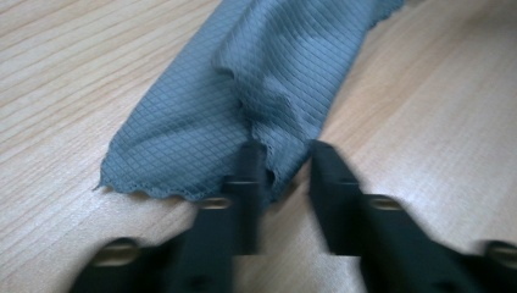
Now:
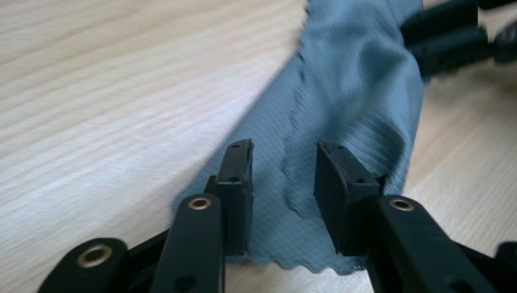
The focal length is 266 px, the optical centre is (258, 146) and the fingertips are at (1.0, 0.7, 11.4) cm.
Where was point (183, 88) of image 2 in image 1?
[126, 50]
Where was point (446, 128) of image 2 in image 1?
[416, 59]
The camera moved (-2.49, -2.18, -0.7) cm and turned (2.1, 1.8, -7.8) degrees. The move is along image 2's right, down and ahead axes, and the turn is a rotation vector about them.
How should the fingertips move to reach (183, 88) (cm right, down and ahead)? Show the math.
Match in image 1: (126, 50)
Lens distortion: small
Without the rotation = (126, 50) rotated by (-2.1, -1.8, 7.8) degrees = (131, 42)
Disparity in x = 131 - 183 = -52 px
Pixels from centre = 131 - 258 = -127 px
Depth = (focal length · move right - pixels from centre · move ahead) / disparity = (266 · (-2.49) - (-127) · (-0.7)) / (-52) = (-662.34 - 88.9) / (-52) = -751.24 / (-52) = 14.4 cm
Right of the camera = (x - centre x) · depth / focal length = (183 - 258) · 14.4 / 266 = -4.1 cm
Down from the camera = (y - centre y) · depth / focal length = (88 - 146) · 14.4 / 266 = -3.1 cm
Offset = (right, down, depth) - fingertips = (-4.1, -3.1, 14.4) - (1.0, 0.7, 11.4) = (-5.1, -3.8, 3.0) cm
Between the fingers? no
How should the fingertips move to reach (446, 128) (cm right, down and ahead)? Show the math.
Match in image 1: (416, 59)
Lens distortion: small
Without the rotation = (416, 59) rotated by (-2.1, -1.8, 7.8) degrees = (413, 92)
Disparity in y = 92 - 128 = -36 px
Pixels from centre = 92 - 146 = -54 px
Depth = (focal length · move down - pixels from centre · move ahead) / disparity = (266 · (-2.18) - (-54) · (-0.7)) / (-36) = (-579.88 - 37.8) / (-36) = -617.68 / (-36) = 17.2 cm
Right of the camera = (x - centre x) · depth / focal length = (446 - 258) · 17.2 / 266 = 12.2 cm
Down from the camera = (y - centre y) · depth / focal length = (128 - 146) · 17.2 / 266 = -1.2 cm
Offset = (right, down, depth) - fingertips = (12.2, -1.2, 17.2) - (1.0, 0.7, 11.4) = (11.2, -1.9, 5.8) cm
Between the fingers? no
